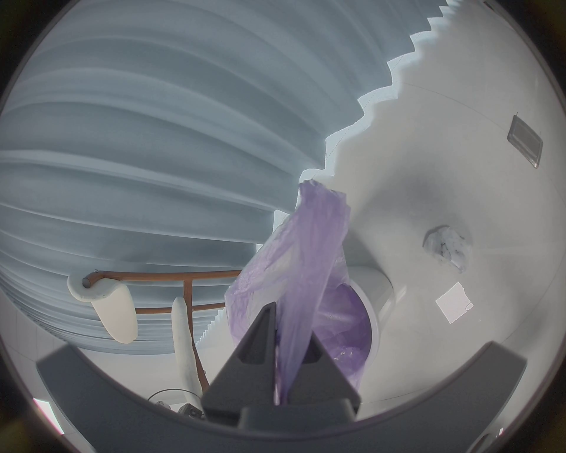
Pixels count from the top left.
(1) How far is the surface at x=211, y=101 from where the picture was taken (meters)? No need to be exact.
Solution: 0.24 m
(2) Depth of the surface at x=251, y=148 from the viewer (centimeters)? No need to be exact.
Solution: 44 cm
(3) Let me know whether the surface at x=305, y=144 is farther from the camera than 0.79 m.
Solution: no
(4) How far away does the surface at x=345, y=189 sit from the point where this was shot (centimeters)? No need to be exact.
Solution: 48 cm
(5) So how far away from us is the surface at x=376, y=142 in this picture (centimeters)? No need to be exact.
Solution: 40 cm
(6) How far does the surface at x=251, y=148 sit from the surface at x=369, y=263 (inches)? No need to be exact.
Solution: 20 in
